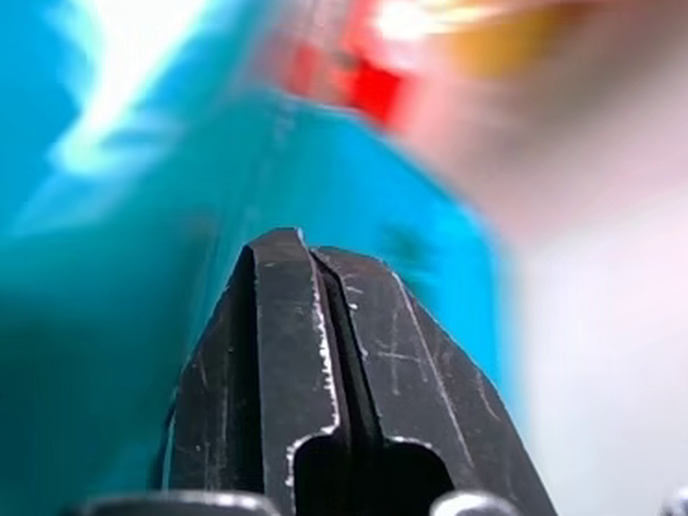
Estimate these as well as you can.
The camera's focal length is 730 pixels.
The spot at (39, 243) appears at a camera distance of 71 mm.
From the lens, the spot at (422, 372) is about 69 mm away.
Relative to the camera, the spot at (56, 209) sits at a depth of 75 mm.
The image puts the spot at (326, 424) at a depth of 62 mm.
